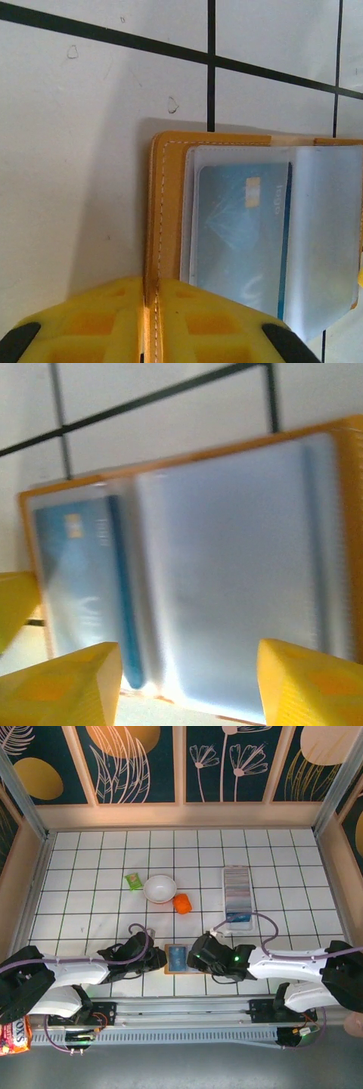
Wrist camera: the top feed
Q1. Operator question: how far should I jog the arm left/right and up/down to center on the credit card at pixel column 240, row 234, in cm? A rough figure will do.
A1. right 3 cm and up 1 cm

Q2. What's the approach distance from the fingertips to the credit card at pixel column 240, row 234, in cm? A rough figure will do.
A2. 2 cm

